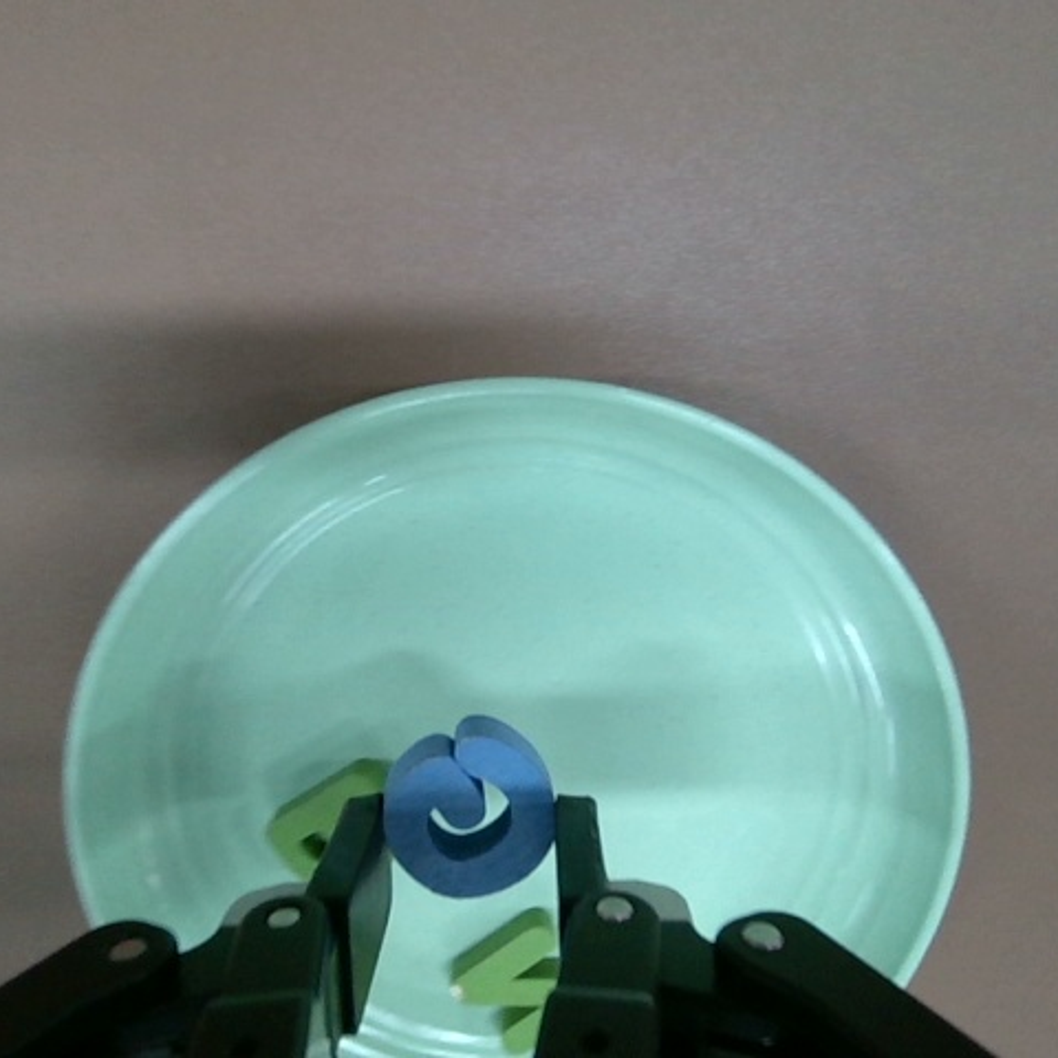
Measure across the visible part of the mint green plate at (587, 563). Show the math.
True size: about 18.1 cm
Opposite edges: (94, 647), (955, 692)
Size in pixels = sqrt((955 - 94)^2 + (692 - 647)^2) = 862 px
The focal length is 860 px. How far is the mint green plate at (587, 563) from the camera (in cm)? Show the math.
Depth = focal length * true size / size in pixels = 860 * 18.1 / 862 = 18.1 cm
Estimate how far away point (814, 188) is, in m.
0.182
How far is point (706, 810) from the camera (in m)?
0.210
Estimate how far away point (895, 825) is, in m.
0.197
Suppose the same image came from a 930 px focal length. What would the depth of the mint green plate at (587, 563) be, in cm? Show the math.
Depth = focal length * true size / size in pixels = 930 * 18.1 / 862 = 19.5 cm
